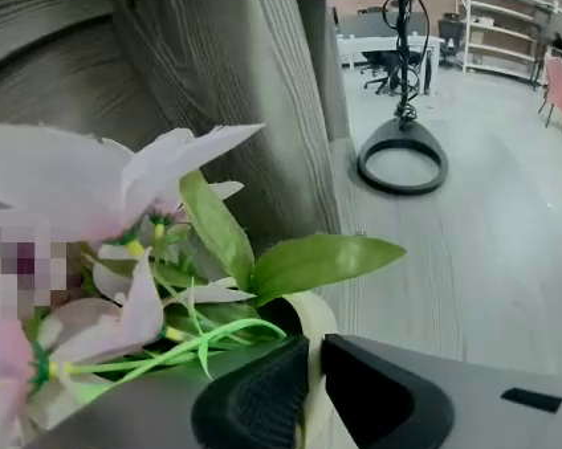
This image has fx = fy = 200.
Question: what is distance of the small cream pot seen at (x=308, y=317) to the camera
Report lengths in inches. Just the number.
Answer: 4.3

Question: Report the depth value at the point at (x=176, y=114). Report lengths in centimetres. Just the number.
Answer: 15.0

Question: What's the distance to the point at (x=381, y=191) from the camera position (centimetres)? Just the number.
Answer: 26.3

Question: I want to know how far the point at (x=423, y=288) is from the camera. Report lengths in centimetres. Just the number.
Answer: 16.6

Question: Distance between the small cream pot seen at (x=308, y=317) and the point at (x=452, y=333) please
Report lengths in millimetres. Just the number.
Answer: 151

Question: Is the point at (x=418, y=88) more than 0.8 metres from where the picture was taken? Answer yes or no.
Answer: Yes.

